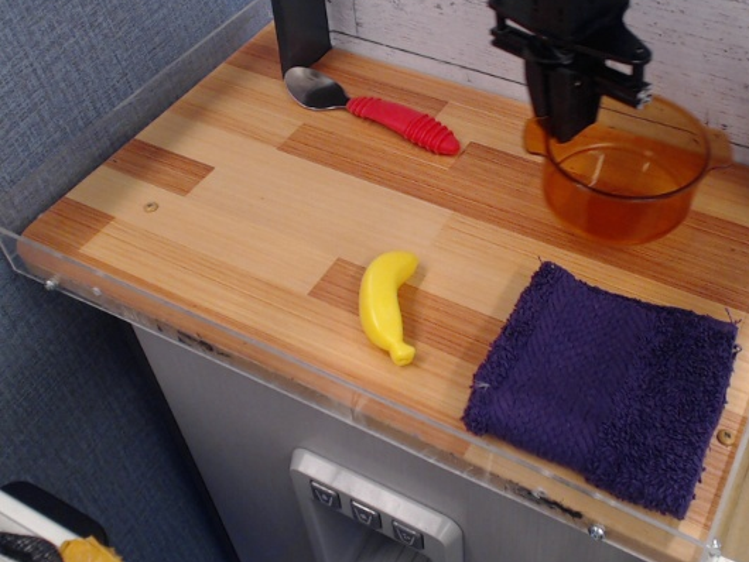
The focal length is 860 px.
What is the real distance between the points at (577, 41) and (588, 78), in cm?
2.2
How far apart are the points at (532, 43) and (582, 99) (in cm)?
4.1
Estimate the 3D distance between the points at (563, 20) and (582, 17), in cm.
1.0
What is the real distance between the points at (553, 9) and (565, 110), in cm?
5.6
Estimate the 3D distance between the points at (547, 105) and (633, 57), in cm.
7.1
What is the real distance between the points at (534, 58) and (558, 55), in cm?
1.2
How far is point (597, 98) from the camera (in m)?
0.460
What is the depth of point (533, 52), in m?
0.443
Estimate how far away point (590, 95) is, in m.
0.440
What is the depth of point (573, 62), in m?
0.431
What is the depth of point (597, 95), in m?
0.459
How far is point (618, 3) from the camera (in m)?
0.431
